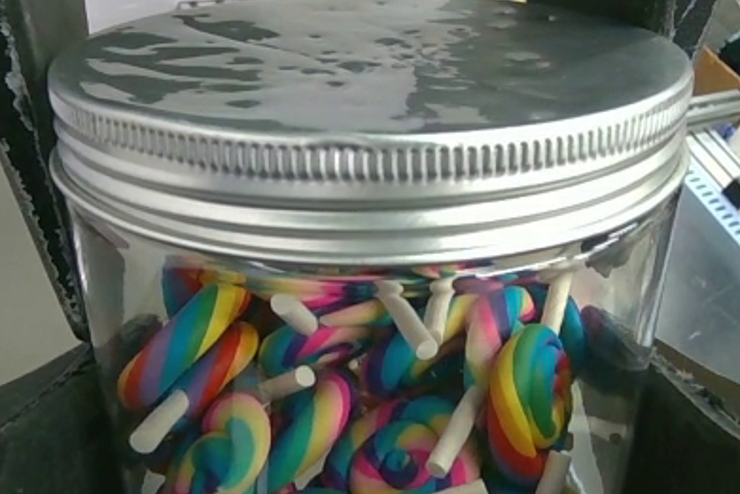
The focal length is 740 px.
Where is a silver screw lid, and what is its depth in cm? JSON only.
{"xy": [373, 103], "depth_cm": 7.4}
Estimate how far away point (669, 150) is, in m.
0.08
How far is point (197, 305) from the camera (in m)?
0.08
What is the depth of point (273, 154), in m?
0.07
